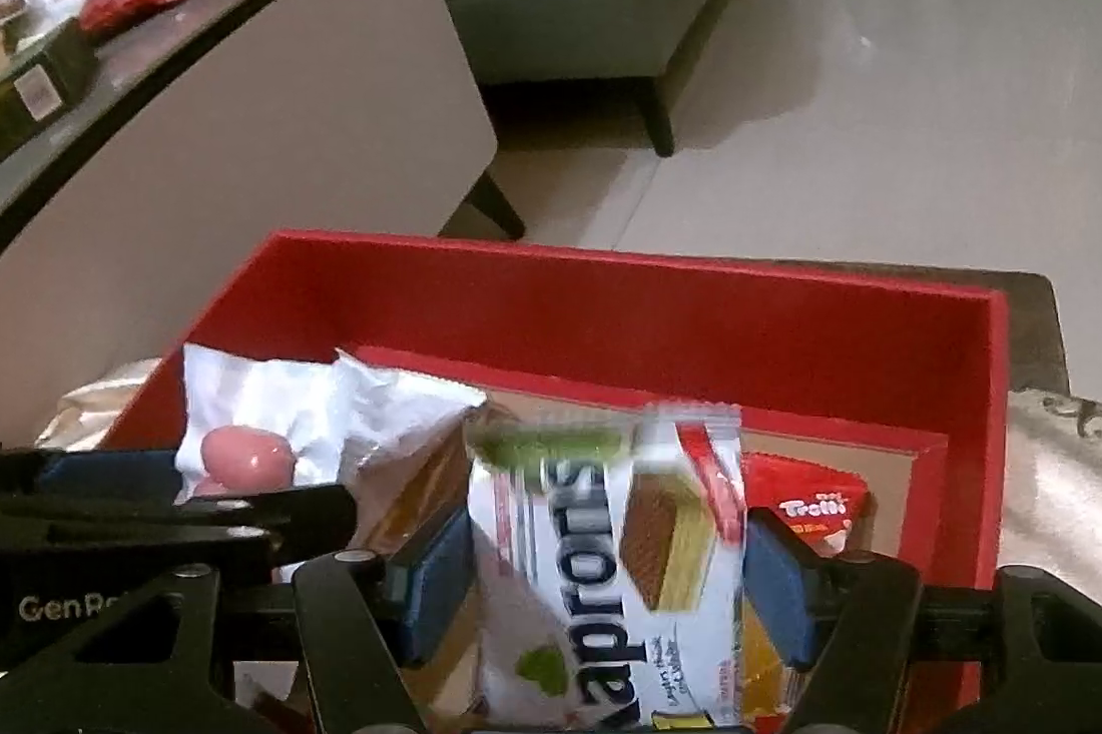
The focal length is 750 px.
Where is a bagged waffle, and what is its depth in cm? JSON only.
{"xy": [608, 533], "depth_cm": 12.4}
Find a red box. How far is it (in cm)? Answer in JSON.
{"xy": [824, 356], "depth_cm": 23.1}
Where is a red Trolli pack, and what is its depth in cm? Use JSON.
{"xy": [819, 502], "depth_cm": 21.0}
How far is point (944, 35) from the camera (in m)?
0.966
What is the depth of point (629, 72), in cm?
77.1
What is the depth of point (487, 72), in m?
0.804
